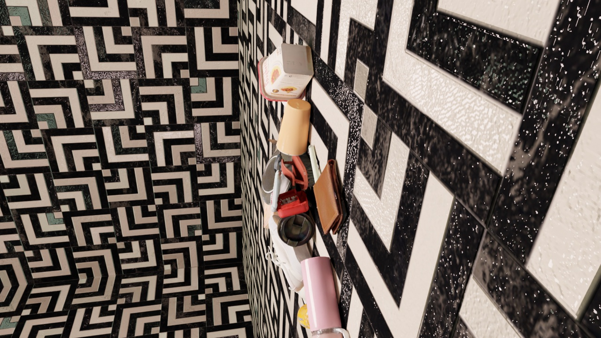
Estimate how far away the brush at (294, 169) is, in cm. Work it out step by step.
Opposite edges: (295, 156), (302, 189)
Actual size parallel to the image plane ≈ 8.3 cm
Size in the image = √((302 - 295)² + (189 - 156)²) = 34 px
Focal length ≈ 430 px
Depth = focal length · actual size / size in the image = 430 · 8.3 / 34 = 105.0 cm
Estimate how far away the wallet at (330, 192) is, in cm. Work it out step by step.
Opposite edges: (324, 168), (336, 233)
Actual size parallel to the image plane ≈ 13.2 cm
Size in the image = √((336 - 324)² + (233 - 168)²) = 66 px
Depth = focal length · actual size / size in the image = 430 · 13.2 / 66 = 86.0 cm
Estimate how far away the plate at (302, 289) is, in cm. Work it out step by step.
Opposite edges: (306, 243), (303, 302)
Actual size parallel to the image plane ≈ 16.2 cm
Size in the image = √((306 - 303)² + (302 - 243)²) = 59 px
Depth = focal length · actual size / size in the image = 430 · 16.2 / 59 = 118.1 cm
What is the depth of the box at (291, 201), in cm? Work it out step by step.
Opposite edges: (270, 208), (307, 198)
Actual size parallel to the image plane ≈ 9.4 cm
Size in the image = √((307 - 270)² + (208 - 198)²) = 38 px
Depth = focal length · actual size / size in the image = 430 · 9.4 / 38 = 106.4 cm
